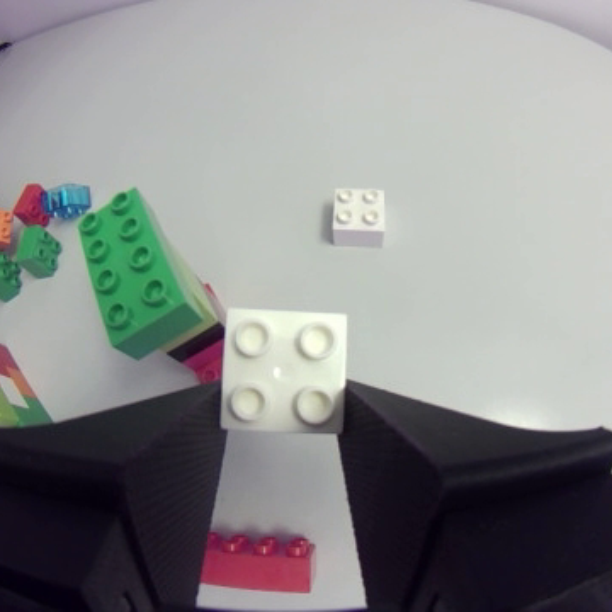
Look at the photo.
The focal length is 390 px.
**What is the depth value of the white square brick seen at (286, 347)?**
4 inches.

